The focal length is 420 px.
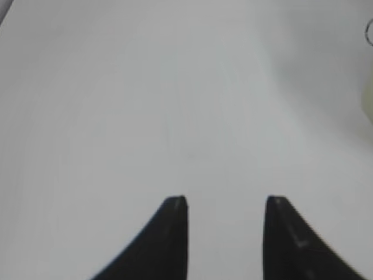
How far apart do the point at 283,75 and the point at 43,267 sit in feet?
1.148

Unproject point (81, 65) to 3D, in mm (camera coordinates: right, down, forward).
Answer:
(-138, -98, 566)

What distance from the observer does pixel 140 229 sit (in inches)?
16.04

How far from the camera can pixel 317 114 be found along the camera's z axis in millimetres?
495

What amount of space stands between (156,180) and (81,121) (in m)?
0.124

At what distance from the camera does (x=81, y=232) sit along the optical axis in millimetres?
407

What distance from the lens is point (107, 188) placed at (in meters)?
0.438

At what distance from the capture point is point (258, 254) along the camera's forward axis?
0.386 m

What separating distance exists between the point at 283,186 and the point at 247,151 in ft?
0.188

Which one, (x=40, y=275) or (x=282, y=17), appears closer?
(x=40, y=275)

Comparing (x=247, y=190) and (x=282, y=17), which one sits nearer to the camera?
(x=247, y=190)

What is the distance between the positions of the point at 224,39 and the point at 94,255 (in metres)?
0.346

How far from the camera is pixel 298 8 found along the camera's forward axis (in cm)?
64.5

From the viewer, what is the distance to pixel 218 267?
0.380 m

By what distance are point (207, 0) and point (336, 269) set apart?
24.90 inches

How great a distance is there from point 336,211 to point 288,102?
154 mm

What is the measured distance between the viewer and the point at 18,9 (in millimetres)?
654

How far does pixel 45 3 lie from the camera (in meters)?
0.663

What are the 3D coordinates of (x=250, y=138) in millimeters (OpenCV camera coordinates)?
(72, -2, 474)

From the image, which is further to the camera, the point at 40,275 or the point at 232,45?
the point at 232,45

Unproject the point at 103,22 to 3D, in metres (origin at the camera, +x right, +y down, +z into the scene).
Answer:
(-0.121, -0.172, 0.627)
